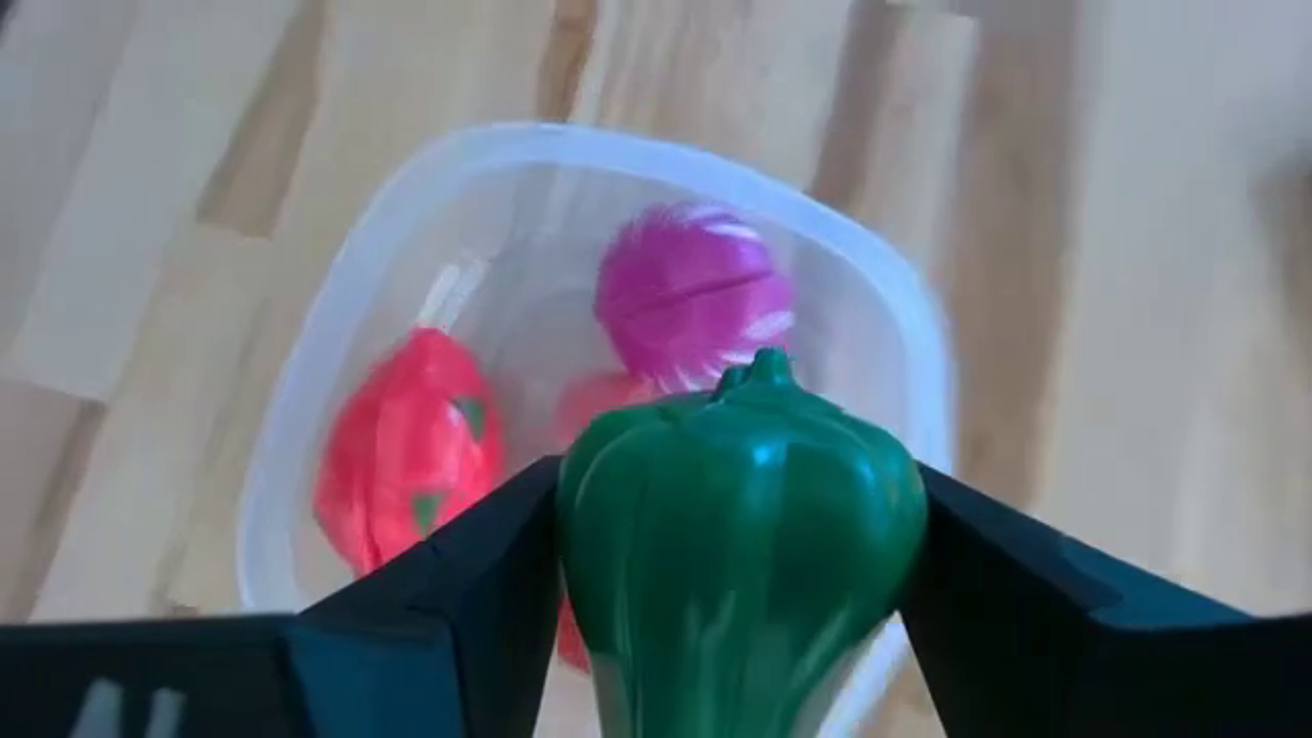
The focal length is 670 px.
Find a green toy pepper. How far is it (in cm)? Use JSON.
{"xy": [741, 495], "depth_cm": 7.5}
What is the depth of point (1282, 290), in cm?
22.6
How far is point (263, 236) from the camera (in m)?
0.244
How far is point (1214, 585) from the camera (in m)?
0.211
